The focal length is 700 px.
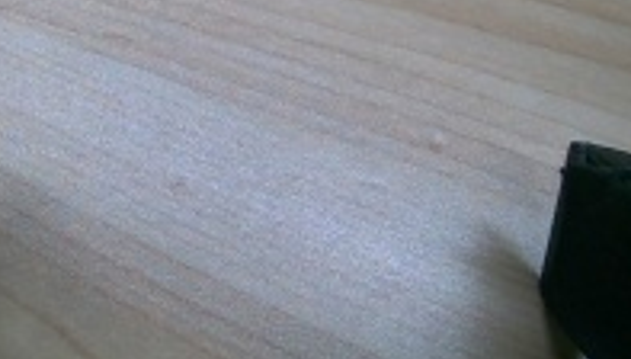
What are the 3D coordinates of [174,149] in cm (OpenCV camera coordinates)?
(-2.3, -0.5, 10.9)

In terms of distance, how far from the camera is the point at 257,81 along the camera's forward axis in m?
0.116

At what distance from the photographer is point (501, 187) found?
115 mm

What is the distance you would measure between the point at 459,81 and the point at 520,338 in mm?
42

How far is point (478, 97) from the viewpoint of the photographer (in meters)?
0.121

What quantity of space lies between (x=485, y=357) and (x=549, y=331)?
0.010 metres

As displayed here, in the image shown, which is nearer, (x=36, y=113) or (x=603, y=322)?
(x=603, y=322)

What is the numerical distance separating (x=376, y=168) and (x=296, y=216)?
0.60 inches

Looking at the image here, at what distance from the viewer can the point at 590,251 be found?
3.48 inches

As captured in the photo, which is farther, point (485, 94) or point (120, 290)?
point (485, 94)

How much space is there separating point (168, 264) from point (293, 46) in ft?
0.143

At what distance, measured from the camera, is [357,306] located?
10.4 centimetres

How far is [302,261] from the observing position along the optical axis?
0.105 m

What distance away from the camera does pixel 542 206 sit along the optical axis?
115mm

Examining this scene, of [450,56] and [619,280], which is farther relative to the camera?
[450,56]

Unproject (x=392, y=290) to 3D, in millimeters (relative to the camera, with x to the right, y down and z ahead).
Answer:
(11, 16, 105)

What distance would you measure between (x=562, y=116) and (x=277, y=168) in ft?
0.158

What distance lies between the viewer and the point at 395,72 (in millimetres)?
121

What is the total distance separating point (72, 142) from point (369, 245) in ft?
0.161

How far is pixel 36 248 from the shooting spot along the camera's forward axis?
0.099 metres

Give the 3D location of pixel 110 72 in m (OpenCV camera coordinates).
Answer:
(-0.035, -0.018, 0.113)
